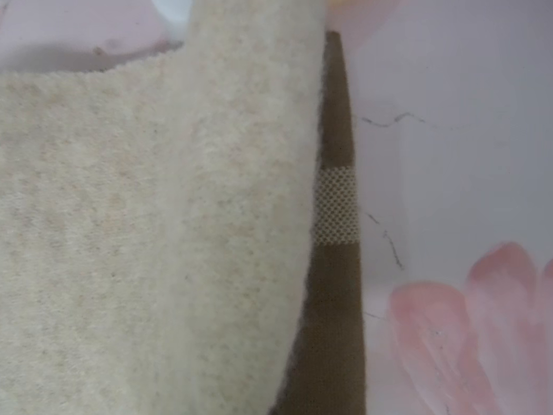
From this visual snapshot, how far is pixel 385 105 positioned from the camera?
0.182 meters

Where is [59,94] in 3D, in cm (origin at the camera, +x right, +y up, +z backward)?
(-9.4, 4.6, -14.2)

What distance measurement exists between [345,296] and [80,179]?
126 mm

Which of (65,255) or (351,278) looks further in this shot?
(351,278)

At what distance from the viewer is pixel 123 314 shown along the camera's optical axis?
0.461 feet

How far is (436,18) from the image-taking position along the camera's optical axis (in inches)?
7.28

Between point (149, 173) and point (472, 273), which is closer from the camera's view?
point (149, 173)

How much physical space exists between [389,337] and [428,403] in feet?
0.113

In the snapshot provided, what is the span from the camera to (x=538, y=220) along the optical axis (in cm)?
18.5

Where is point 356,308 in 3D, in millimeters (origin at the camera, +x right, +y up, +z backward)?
(35, -43, -166)

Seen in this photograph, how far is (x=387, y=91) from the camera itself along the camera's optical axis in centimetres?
18.2

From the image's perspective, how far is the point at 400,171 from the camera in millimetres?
181

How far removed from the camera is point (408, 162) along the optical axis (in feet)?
0.596

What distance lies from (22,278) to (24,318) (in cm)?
1.6

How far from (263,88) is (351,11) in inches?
4.15

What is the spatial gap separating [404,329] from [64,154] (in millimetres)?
174

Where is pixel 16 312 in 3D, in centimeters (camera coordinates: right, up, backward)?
(-11.5, -4.3, -13.7)

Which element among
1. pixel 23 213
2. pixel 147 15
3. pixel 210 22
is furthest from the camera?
pixel 147 15

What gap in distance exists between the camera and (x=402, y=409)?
0.177 meters

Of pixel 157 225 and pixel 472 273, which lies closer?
pixel 157 225

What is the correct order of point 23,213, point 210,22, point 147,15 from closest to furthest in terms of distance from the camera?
1. point 210,22
2. point 23,213
3. point 147,15

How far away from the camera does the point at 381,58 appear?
18.3cm

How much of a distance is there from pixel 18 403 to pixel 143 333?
0.067m
